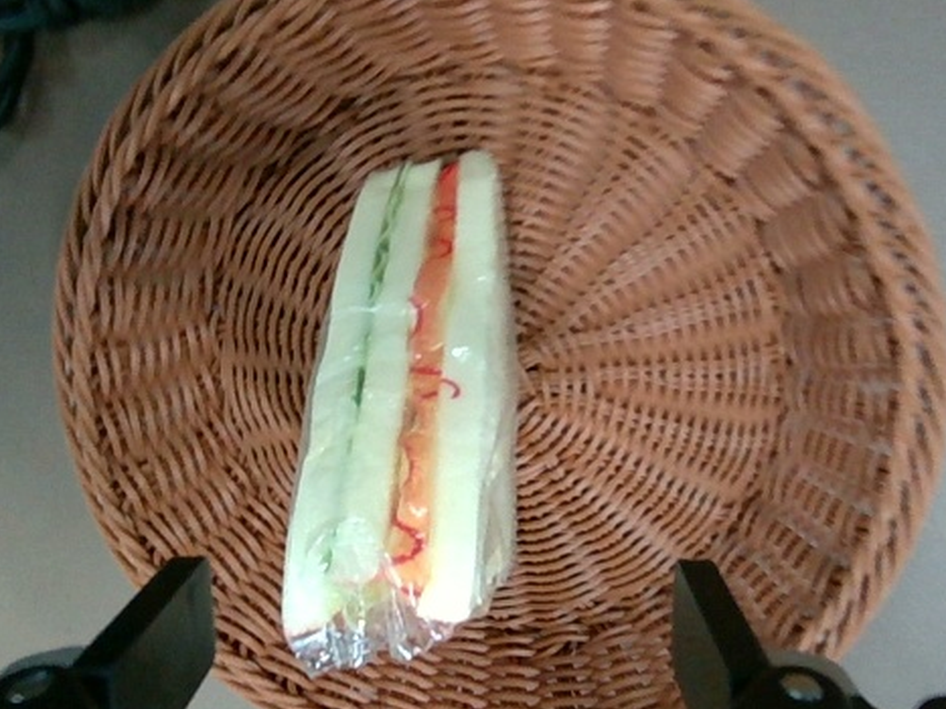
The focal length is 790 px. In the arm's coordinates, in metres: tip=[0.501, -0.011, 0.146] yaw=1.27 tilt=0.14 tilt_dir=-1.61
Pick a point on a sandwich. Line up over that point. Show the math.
Sandwich: pixel (406, 412)
Where the gripper would land: (484, 483)
Offset right in the picture ≈ -0.023 m
Offset up in the picture ≈ 0.016 m
Picture right, in the arm's axes = (cos(yaw), sin(yaw)) = (cos(1.27), sin(1.27)) = (0.296, 0.955)
Picture up, in the arm's axes = (-sin(yaw), cos(yaw)) = (-0.955, 0.296)
Move = offset right × picture right + offset up × picture up = -0.023 × (0.296, 0.955) + 0.016 × (-0.955, 0.296) = (-0.022, -0.017) m
Target = tip + move = (0.501, -0.011) + (-0.022, -0.017) = (0.479, -0.028) m
Distance to move = √((-0.022)² + (-0.017)²) = 0.028 m
Lined up before moving (within 0.02 m)? 0.028 ≥ 0.02, so no
